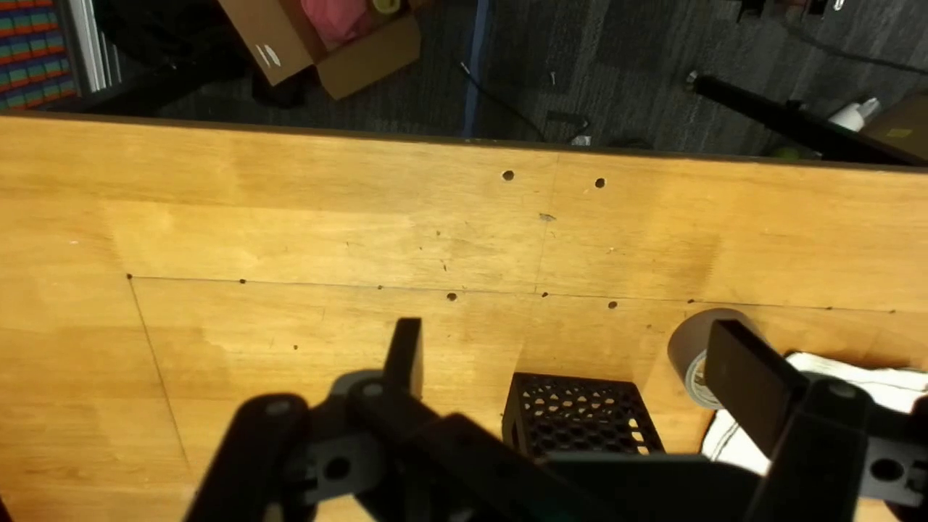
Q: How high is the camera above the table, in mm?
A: 433 millimetres
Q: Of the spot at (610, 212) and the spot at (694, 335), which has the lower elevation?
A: The spot at (610, 212)
